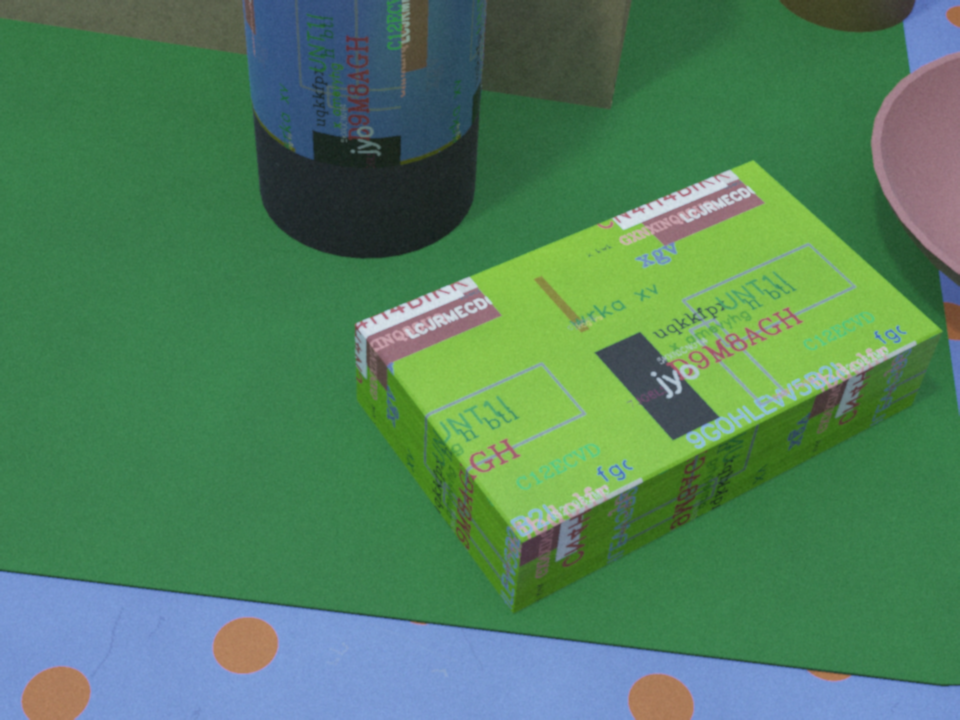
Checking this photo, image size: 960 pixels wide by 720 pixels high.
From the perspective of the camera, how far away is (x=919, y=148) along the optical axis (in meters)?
0.516

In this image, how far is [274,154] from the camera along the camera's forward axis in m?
0.472

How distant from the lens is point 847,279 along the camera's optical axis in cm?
44.2

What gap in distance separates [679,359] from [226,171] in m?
0.189

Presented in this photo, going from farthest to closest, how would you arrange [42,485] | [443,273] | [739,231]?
[443,273], [739,231], [42,485]

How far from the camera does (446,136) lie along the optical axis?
46.4cm

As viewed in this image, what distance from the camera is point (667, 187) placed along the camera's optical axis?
0.521 meters

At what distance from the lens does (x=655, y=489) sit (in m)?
0.395

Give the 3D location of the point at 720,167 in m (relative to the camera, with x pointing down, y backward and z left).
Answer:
(-0.070, -0.529, -0.088)

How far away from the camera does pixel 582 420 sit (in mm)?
400

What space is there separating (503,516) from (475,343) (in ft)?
0.199

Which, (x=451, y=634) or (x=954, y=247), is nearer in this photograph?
(x=451, y=634)

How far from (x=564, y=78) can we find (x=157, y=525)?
0.769 feet

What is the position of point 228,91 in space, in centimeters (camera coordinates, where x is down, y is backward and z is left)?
(-10.1, -54.5, 9.4)

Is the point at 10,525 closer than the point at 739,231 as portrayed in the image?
Yes

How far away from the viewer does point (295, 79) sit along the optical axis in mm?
440

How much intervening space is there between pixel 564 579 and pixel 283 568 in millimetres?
78
